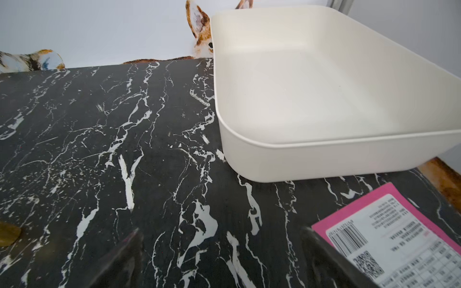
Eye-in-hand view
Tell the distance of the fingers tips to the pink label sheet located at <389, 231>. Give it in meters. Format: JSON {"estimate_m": 0.166}
